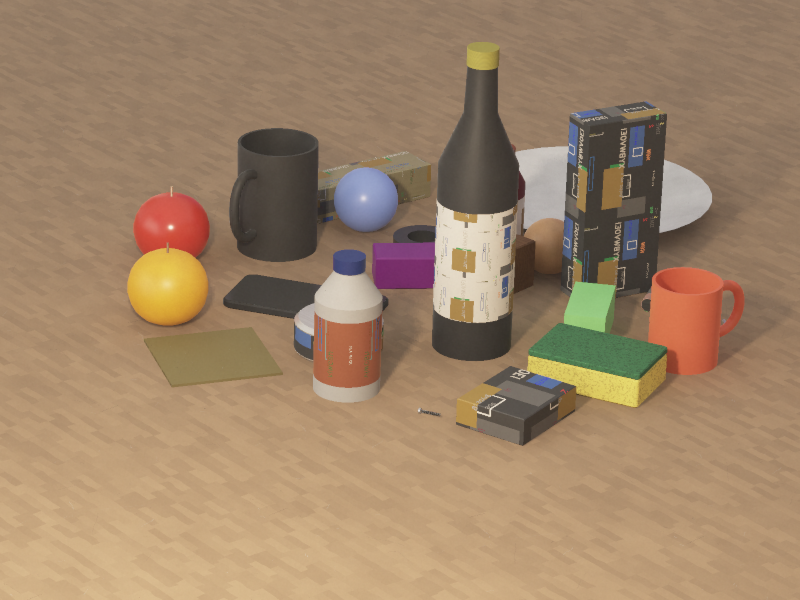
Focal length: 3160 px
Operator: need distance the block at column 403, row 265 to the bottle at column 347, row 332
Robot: 0.27 meters.
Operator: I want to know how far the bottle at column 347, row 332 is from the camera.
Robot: 2.87 meters.
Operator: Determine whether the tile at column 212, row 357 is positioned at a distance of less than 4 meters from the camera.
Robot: Yes.
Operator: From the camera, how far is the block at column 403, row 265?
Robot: 3.13 meters.
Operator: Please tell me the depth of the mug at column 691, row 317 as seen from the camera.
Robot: 2.95 meters.
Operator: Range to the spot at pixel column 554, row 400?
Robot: 2.86 meters.
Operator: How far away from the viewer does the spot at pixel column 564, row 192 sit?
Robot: 3.38 meters.
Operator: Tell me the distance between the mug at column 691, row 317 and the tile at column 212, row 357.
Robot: 0.45 meters.
